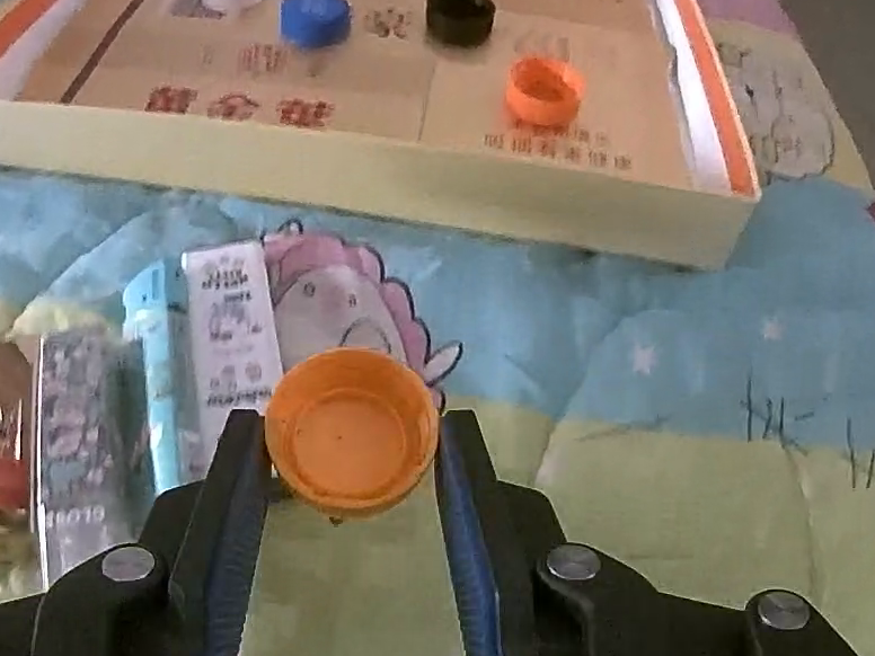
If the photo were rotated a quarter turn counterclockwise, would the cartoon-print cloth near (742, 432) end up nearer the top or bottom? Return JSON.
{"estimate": "top"}
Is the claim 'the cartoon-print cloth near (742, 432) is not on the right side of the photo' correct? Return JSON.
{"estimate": "no"}
